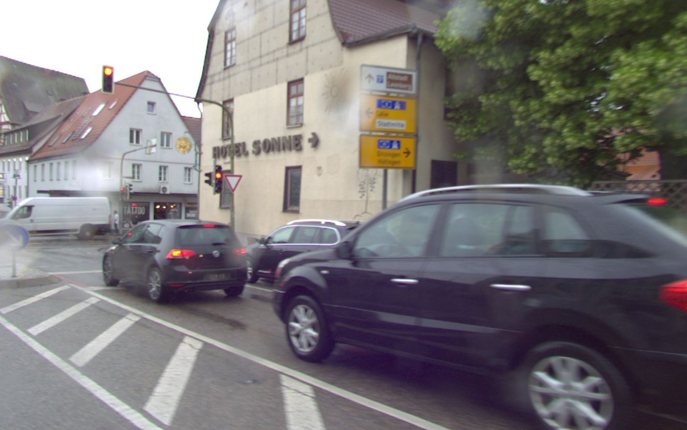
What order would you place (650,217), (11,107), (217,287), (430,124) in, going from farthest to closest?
(11,107) → (430,124) → (217,287) → (650,217)

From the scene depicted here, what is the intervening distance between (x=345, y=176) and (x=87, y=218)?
20.1m

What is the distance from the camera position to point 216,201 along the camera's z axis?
2303cm

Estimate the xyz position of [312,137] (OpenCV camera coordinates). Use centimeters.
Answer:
(-111, -259, 1764)

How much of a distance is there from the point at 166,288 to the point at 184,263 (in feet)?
1.75

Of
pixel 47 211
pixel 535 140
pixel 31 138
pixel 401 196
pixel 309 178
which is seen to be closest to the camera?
pixel 401 196

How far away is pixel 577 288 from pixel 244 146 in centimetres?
1884

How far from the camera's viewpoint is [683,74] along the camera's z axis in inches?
344

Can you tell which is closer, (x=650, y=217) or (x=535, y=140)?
(x=650, y=217)

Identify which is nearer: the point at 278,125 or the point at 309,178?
the point at 309,178

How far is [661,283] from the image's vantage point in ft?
10.1

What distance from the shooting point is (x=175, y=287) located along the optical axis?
27.9 ft

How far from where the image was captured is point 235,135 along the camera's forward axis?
2170 centimetres

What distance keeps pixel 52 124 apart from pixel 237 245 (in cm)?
4645

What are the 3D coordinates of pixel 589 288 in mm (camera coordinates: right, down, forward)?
(1488, 433, 3308)

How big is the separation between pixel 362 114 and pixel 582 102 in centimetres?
507

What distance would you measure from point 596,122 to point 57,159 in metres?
38.9

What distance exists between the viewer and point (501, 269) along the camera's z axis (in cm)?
363

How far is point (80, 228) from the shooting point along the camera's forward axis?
29.1 m

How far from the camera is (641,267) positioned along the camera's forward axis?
3.15m

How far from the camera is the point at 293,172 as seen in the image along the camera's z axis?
1894 cm

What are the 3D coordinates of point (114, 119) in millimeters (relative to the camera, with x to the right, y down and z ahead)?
(-16902, -6852, 36663)

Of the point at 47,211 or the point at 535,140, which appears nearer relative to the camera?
the point at 535,140
